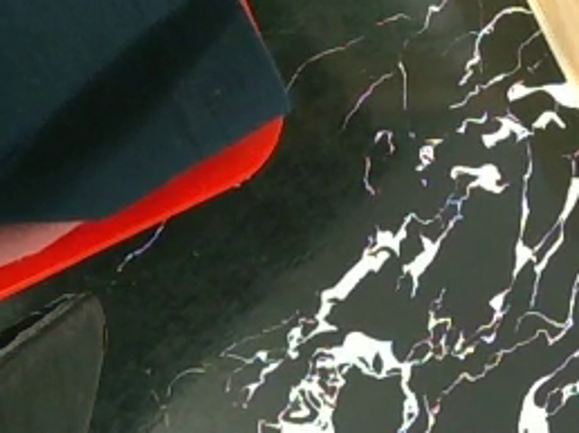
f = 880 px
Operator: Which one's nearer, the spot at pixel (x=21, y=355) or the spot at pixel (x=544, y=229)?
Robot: The spot at pixel (x=21, y=355).
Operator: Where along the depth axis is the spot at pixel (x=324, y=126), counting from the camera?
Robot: 11.9 inches.
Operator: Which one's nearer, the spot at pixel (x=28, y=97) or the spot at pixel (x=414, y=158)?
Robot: The spot at pixel (x=28, y=97).
